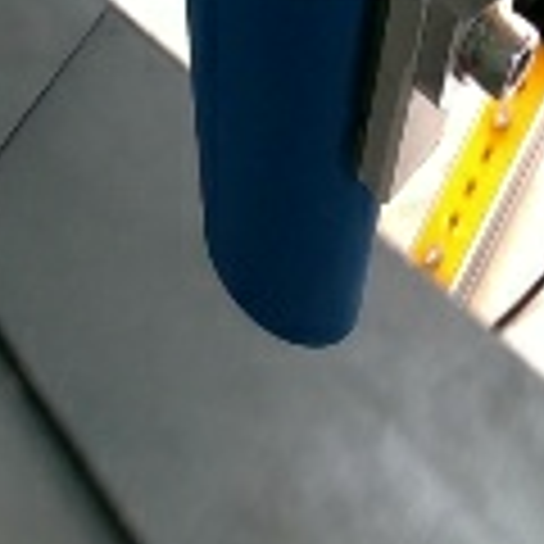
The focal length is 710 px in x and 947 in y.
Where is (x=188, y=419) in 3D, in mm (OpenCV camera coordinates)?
(-42, 54, 356)

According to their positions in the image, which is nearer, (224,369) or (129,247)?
(224,369)

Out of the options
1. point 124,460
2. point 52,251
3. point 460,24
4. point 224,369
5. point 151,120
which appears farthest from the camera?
point 151,120

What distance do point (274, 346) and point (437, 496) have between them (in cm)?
9.9

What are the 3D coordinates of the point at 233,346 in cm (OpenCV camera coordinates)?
(-2.1, 2.9, 38.1)

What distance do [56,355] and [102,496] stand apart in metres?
0.067

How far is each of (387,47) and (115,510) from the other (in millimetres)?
262

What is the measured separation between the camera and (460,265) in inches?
18.66

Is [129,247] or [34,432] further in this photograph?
[129,247]

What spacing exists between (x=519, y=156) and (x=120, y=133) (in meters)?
0.271

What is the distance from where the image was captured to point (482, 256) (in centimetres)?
49.5

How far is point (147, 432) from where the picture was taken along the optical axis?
1.149 ft

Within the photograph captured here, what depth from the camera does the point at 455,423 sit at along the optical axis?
361mm

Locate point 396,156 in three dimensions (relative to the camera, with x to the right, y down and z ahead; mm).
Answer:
(21, -15, 121)

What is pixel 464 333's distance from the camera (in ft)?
1.288

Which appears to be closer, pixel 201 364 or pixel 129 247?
pixel 201 364

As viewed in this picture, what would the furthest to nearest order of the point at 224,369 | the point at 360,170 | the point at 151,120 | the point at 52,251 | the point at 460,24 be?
1. the point at 151,120
2. the point at 52,251
3. the point at 224,369
4. the point at 360,170
5. the point at 460,24

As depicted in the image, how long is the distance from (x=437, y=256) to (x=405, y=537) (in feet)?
0.590

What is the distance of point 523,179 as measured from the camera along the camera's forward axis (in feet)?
1.622

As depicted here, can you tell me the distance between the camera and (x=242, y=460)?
0.344 meters

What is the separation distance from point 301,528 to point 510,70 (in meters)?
0.250

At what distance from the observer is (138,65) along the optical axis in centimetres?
52.2

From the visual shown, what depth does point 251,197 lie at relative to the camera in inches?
5.56
